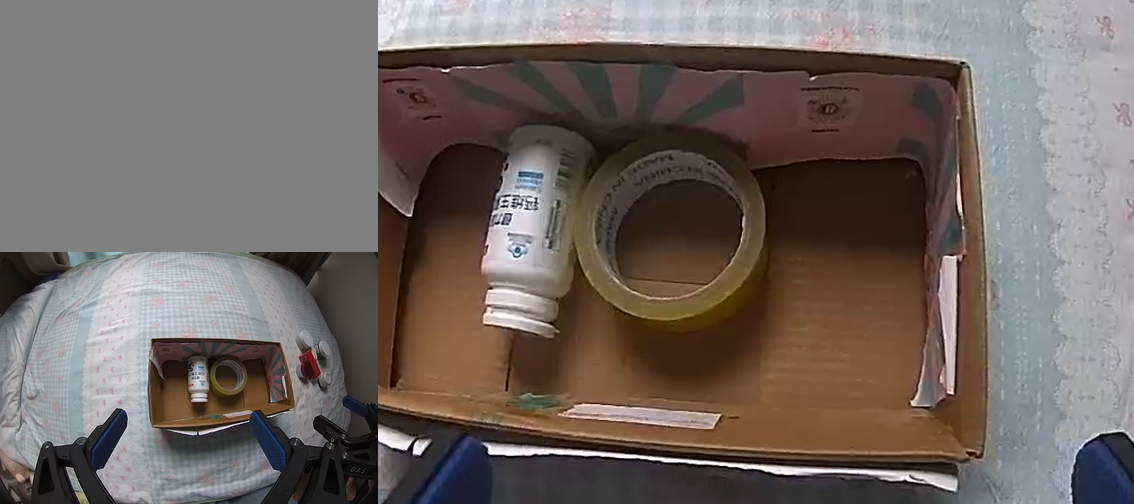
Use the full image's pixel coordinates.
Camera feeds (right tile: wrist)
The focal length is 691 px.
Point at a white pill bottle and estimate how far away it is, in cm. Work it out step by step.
Pixel: (535, 224)
Edges: (515, 332), (552, 126)
Apparent size = √((552 − 515)² + (332 − 126)²) = 209 px
Real size ≈ 10.6 cm
Depth = focal length × real size / apparent size = 691 × 10.6 / 209 = 35.0 cm
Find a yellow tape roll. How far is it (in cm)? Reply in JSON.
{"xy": [673, 230], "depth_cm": 37.3}
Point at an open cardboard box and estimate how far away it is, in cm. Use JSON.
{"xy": [620, 432], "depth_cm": 25.2}
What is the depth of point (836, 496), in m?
0.331
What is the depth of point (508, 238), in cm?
32.8
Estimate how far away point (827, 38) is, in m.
0.401
